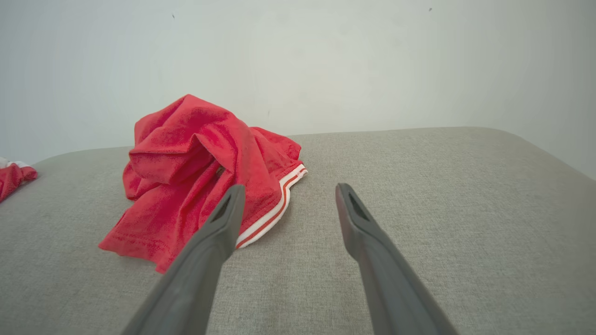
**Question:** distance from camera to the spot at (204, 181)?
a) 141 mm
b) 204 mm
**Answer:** b) 204 mm

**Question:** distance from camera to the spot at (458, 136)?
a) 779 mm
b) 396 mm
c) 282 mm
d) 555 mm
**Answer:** b) 396 mm

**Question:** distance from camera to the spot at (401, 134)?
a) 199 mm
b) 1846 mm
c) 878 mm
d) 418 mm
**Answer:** d) 418 mm

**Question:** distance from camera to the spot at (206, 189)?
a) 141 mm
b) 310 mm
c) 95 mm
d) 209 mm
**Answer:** d) 209 mm

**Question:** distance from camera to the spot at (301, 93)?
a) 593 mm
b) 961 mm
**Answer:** a) 593 mm

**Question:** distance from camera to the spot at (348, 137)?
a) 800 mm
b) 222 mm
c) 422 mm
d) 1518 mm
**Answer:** c) 422 mm

